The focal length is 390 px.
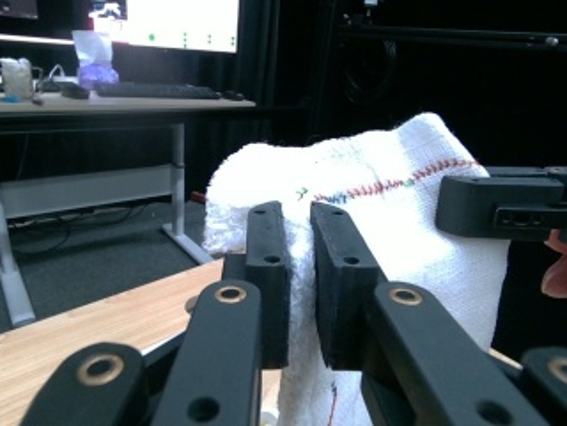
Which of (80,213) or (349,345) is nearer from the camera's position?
(349,345)

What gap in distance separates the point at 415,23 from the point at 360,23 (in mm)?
187

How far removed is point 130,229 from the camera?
6.377ft

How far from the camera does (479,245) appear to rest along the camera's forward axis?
5.67 inches

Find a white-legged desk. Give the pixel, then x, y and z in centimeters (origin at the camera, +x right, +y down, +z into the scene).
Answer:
(41, 105), at (-65.9, -29.2, 99.9)

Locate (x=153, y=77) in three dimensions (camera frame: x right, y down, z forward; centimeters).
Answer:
(-60.3, -62.6, 173.6)

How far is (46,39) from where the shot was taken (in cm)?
129.7

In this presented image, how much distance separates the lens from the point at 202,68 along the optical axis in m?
1.923

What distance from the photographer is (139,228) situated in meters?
1.984

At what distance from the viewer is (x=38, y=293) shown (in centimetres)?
139.7

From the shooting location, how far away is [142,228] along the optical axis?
1.989m

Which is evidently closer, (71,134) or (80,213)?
(71,134)

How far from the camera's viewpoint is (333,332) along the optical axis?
7.7cm

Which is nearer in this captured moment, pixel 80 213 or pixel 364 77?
pixel 364 77

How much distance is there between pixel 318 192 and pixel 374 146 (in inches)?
1.58

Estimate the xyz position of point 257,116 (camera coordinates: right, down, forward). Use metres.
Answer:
(-0.095, -0.349, 1.388)

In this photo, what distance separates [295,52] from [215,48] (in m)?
0.362

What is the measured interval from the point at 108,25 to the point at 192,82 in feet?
1.935
